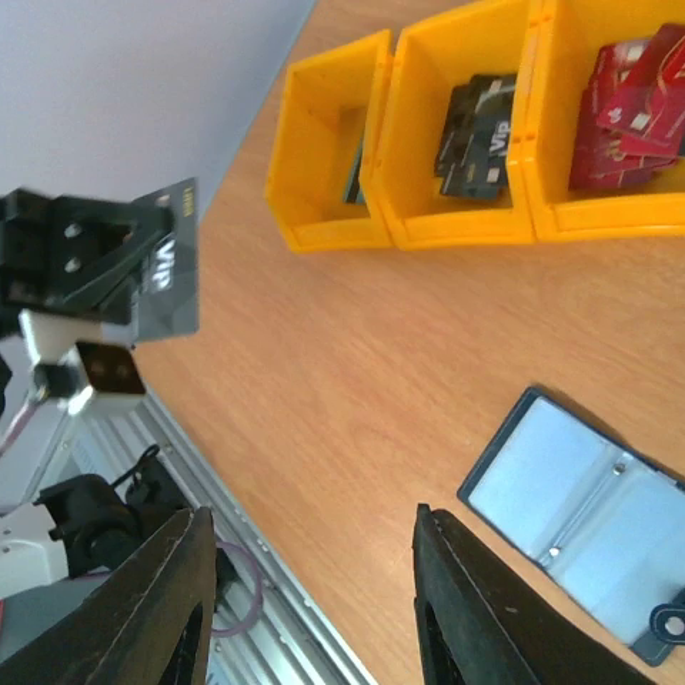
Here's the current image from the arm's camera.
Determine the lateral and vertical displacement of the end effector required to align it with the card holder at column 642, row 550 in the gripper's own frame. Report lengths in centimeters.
20.5 right / 19.8 down
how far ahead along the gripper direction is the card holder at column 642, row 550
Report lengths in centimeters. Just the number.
18.5
